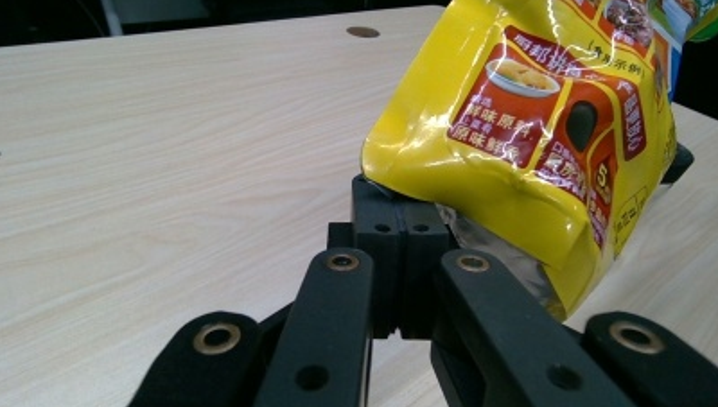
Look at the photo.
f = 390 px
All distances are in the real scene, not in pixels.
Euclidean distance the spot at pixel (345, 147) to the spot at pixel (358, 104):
8 centimeters.
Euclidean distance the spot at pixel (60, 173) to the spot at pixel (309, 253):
19 centimeters.
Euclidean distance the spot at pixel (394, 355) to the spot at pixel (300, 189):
14 centimeters.
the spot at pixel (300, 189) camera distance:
29 centimeters.
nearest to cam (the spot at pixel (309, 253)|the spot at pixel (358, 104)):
The spot at pixel (309, 253).
